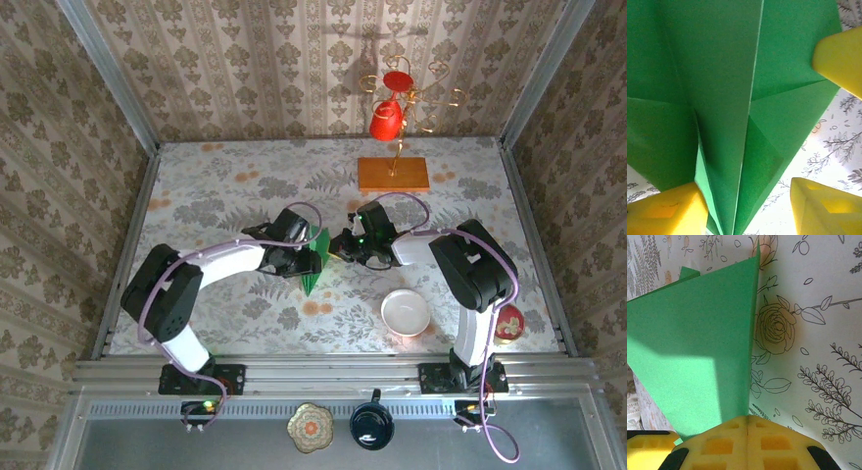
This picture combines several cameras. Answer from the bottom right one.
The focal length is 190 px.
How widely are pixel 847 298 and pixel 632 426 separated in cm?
73.7

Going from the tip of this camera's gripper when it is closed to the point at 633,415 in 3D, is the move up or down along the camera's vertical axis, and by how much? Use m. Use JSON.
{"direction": "down", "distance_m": 0.171}

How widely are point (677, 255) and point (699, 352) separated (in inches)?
4.35

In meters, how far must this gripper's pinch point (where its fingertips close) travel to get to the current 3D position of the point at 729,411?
0.024

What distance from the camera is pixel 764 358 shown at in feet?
0.353

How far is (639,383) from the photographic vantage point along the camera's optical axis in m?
0.474

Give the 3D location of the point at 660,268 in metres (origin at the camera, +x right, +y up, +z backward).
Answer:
(-0.095, 0.094, -0.214)

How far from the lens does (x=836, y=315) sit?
73 millimetres

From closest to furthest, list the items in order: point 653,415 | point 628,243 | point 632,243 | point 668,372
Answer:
point 668,372
point 632,243
point 628,243
point 653,415

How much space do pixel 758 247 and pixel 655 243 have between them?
0.176 metres

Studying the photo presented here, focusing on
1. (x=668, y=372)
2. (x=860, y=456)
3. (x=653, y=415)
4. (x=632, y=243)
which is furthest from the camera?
(x=653, y=415)

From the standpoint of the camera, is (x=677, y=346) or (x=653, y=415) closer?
(x=677, y=346)

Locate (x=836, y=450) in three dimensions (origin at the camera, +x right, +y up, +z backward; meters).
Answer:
(0.040, -0.043, -0.083)

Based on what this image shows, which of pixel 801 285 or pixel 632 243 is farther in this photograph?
pixel 632 243

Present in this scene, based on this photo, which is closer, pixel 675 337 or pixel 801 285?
pixel 801 285

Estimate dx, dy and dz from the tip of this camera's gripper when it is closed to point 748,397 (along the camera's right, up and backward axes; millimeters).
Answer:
(1, 10, -15)

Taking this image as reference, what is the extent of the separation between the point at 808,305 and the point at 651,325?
9.8 centimetres

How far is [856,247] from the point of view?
0.207 feet

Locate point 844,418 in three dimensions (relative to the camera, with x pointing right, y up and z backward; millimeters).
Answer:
(41, -27, -77)

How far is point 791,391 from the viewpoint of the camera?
97mm

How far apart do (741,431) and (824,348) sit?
4.7cm

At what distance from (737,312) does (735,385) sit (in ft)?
0.135

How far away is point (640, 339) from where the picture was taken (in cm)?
13.2

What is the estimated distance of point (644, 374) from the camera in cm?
14.1

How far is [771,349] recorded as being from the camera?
4.02 inches

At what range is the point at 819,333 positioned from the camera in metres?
0.079

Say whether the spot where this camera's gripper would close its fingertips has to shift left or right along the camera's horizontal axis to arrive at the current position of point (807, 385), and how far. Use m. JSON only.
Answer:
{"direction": "right", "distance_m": 0.028}
